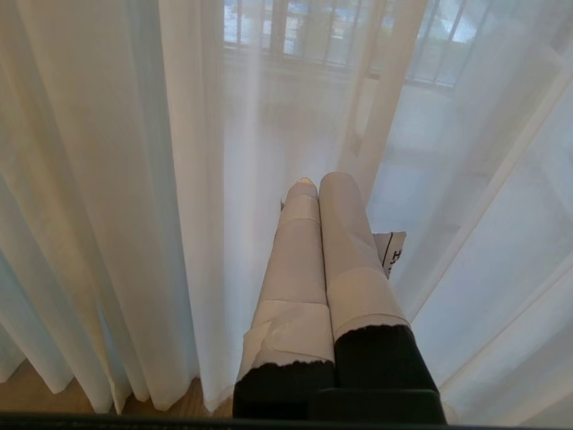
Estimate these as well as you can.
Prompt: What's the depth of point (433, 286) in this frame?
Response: 61.2 centimeters

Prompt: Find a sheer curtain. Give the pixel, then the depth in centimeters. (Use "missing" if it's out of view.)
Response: (82, 178), 50.7 centimeters

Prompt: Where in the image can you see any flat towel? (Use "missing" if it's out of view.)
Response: missing

